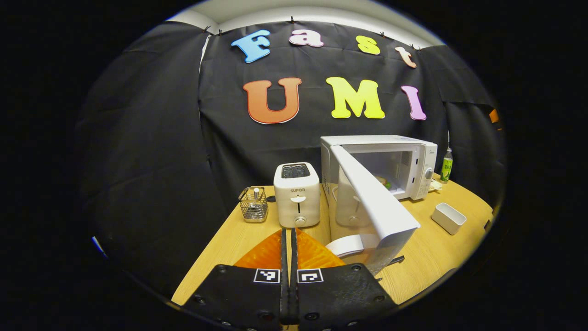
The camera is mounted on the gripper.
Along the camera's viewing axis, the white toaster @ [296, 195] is 35 cm out.
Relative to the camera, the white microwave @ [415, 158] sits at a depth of 37 cm.
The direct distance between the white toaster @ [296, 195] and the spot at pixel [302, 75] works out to 72 cm.
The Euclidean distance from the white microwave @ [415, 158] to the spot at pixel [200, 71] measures 115 cm.
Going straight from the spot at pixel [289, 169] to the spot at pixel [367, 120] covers 60 cm.
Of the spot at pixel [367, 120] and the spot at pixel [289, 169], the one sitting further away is the spot at pixel [367, 120].
